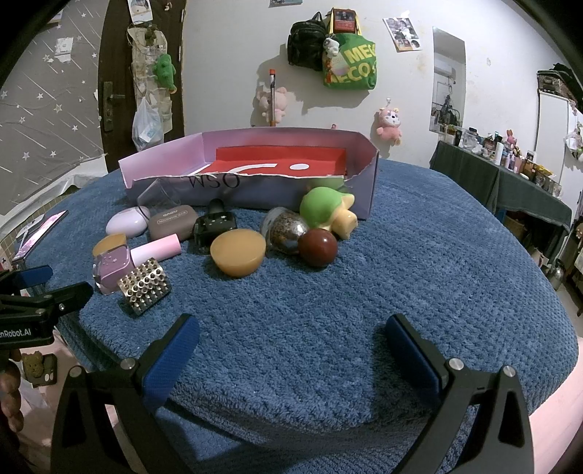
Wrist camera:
Which way, right or left, should the studded gold cylinder at pixel <146, 285> be shifted to be centred horizontally in the image?
right
To head to the green toy at pixel <324, 208>, should the blue towel at pixel <292, 369> move down or up in the image?
up
Which side is the shallow pink box at pixel <181, 162> on compared to the green toy at pixel <324, 208> in the image, right or left?
left
